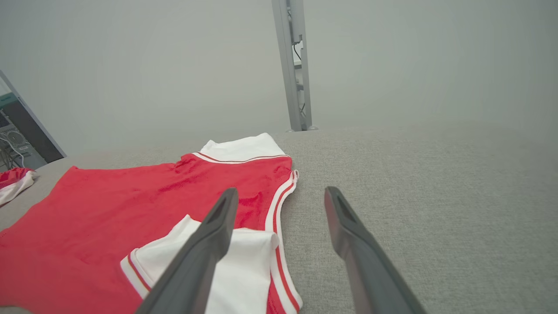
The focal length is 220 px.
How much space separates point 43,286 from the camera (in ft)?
0.668

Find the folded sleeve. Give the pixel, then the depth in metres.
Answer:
(244, 261), 0.169 metres

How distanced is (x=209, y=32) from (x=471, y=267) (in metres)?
0.688

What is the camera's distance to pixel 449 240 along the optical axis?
0.589ft

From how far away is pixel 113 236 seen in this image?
241 mm

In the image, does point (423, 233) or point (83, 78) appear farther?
point (83, 78)

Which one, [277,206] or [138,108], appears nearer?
[277,206]

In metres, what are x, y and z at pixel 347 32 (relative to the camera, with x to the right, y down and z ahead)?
(0.180, -0.324, 0.551)

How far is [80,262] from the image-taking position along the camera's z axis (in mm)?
219

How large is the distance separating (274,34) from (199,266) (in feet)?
2.042

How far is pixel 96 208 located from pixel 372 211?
35.5cm

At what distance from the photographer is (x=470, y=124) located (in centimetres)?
35.5

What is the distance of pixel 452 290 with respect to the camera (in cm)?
14.9

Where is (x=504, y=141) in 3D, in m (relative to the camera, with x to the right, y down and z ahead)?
(0.326, -0.024, 0.298)

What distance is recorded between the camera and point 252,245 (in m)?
0.166

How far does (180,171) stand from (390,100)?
0.596 meters

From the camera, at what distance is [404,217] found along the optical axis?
20.7 cm
